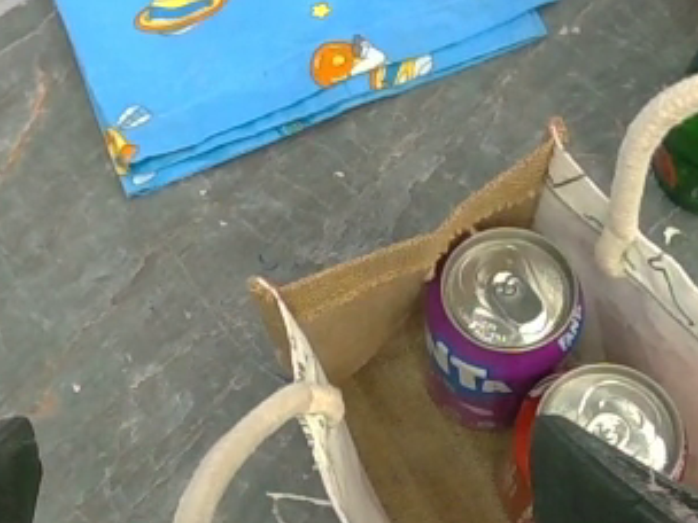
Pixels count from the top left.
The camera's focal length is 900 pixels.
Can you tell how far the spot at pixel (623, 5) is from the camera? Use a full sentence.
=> The distance from the camera to the spot at pixel (623, 5) is 55.7 cm.
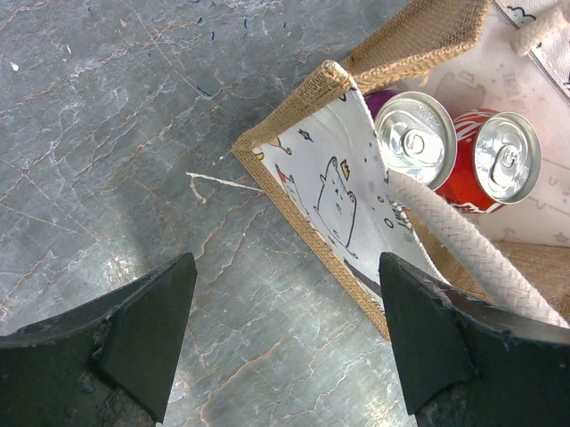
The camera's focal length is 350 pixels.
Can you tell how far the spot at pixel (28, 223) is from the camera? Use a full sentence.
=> The distance from the camera to the spot at pixel (28, 223) is 21.9 cm.
